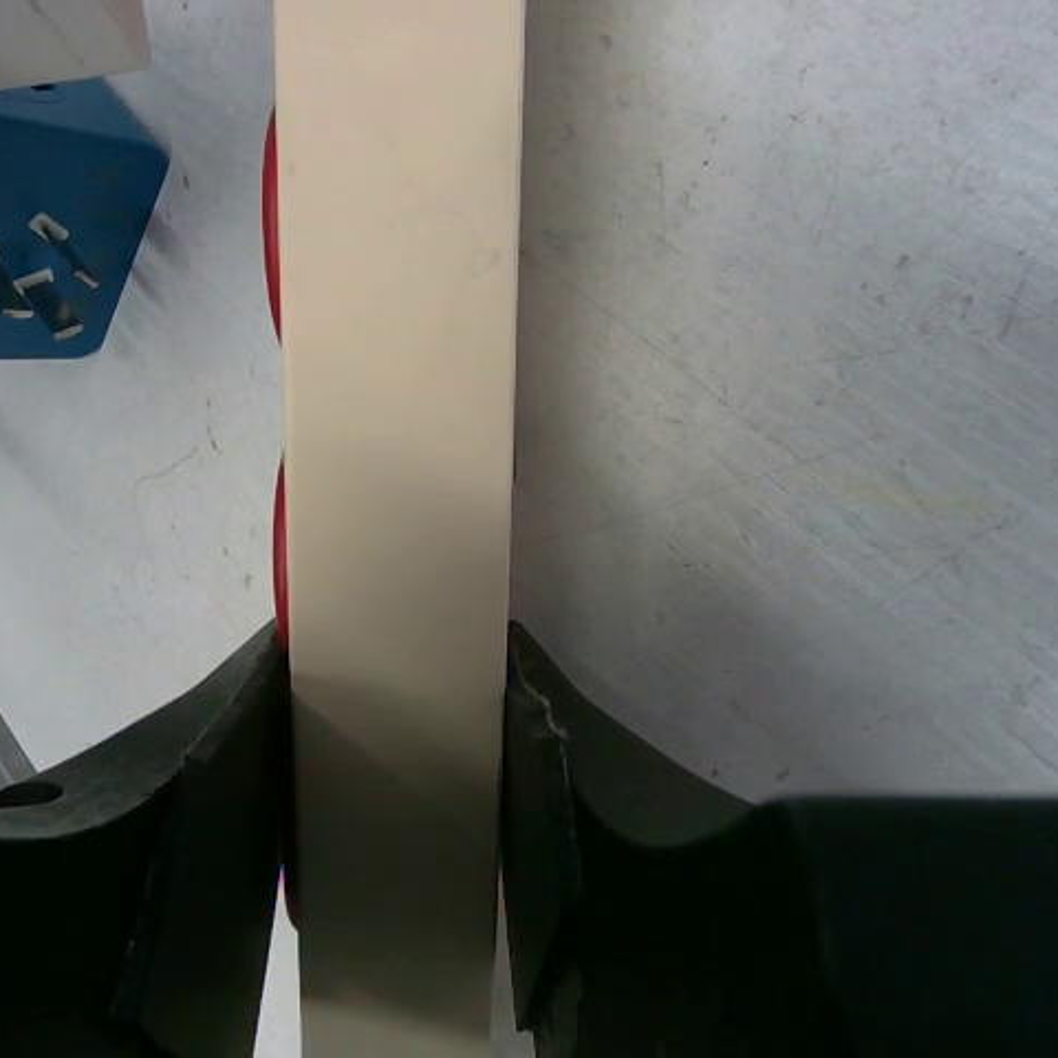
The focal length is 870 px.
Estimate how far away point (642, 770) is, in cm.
8.3
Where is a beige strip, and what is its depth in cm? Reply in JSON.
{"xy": [400, 93], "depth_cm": 9.5}
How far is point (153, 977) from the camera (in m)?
0.066
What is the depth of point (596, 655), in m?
0.145
